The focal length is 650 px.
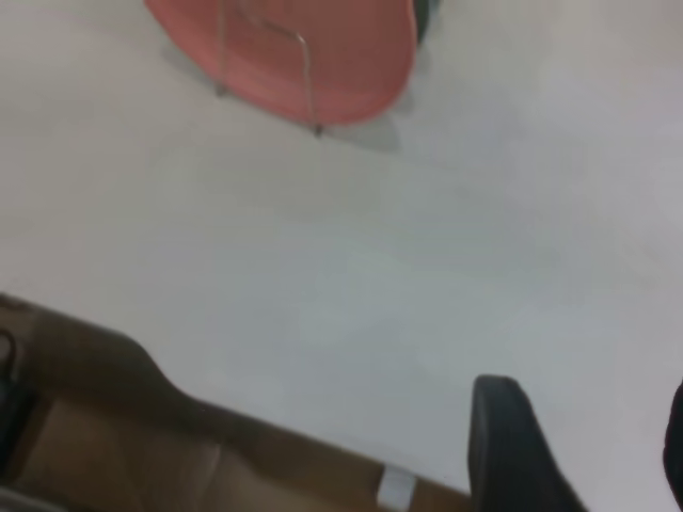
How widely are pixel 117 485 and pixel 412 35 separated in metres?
1.060

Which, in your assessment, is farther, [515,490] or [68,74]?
[68,74]

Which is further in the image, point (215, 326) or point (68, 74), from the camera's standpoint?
point (68, 74)

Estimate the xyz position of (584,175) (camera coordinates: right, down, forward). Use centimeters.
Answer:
(19.5, -6.8, 51.3)

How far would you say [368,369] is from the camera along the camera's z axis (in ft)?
1.470

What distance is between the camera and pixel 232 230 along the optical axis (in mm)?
475

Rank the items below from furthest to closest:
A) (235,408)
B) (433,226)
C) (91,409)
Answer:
1. (91,409)
2. (433,226)
3. (235,408)

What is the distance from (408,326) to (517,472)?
371 mm

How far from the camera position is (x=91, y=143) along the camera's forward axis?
489mm

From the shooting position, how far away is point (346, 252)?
0.476 meters

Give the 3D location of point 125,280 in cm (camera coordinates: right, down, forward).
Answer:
(-14.7, 1.3, 45.7)

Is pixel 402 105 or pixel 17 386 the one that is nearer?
pixel 402 105

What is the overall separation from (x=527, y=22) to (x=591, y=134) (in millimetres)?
114

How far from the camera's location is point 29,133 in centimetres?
48.8

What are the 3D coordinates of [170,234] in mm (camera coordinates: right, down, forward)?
(-120, -20, 471)

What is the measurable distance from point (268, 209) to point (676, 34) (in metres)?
0.387

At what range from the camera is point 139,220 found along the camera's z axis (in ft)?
1.549

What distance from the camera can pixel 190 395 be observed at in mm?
433

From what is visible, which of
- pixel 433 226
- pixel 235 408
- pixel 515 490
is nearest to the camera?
pixel 515 490

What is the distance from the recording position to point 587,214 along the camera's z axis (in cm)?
50.2

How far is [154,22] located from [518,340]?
14.84 inches

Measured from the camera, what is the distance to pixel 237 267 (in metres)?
0.466

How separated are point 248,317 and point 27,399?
3.113ft
